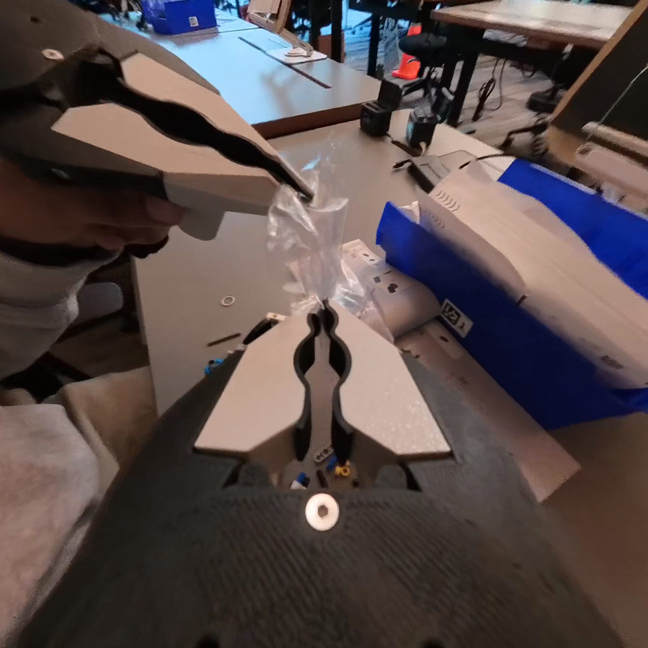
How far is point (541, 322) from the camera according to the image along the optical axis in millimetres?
213

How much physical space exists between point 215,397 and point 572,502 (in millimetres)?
307

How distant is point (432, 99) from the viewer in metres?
2.636

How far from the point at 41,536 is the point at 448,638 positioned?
0.256m

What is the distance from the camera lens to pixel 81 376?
0.669 meters

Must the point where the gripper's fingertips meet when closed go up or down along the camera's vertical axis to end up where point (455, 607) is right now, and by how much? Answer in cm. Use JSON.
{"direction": "down", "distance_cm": 5.6}

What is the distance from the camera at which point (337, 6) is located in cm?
117.3

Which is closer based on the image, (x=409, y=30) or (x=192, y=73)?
(x=192, y=73)

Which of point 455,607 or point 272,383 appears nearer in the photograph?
point 455,607

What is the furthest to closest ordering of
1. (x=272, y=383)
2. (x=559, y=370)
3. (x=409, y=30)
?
(x=409, y=30), (x=559, y=370), (x=272, y=383)

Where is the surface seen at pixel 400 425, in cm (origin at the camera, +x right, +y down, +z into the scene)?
(2.0, 2.6, 7.0)

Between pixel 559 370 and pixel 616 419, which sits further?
pixel 616 419

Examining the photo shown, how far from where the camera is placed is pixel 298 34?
3.875 m

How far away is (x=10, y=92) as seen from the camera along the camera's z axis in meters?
0.099

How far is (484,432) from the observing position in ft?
0.224

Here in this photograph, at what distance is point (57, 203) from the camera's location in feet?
0.479

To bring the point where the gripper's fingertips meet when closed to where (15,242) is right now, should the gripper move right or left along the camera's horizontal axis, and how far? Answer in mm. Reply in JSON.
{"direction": "left", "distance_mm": 194}

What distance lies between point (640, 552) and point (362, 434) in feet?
1.003

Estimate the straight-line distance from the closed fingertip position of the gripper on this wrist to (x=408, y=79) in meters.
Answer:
4.262

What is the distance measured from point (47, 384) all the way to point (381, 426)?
0.552m

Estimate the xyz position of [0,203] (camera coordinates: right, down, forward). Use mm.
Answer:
(-173, -65, 145)

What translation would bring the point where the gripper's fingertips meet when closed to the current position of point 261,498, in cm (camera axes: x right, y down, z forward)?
(-1.2, 4.8, -10.1)

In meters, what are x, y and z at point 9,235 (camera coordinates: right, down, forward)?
(-0.187, -0.053, 0.162)

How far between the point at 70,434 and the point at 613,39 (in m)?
0.658

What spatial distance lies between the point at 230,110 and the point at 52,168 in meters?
0.077

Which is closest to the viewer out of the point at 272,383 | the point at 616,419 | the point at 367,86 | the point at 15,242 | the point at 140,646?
the point at 140,646

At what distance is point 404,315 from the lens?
30.8 cm
